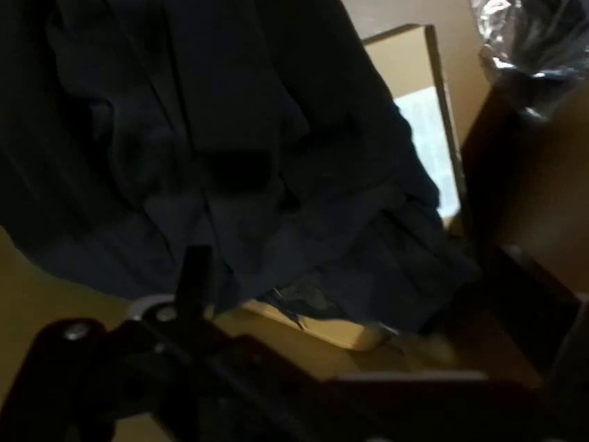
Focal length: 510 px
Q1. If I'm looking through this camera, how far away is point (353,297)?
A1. 18.4 inches.

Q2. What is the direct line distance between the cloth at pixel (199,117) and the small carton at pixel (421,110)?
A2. 8.6 inches.

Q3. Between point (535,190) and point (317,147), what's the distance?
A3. 9.2 inches.

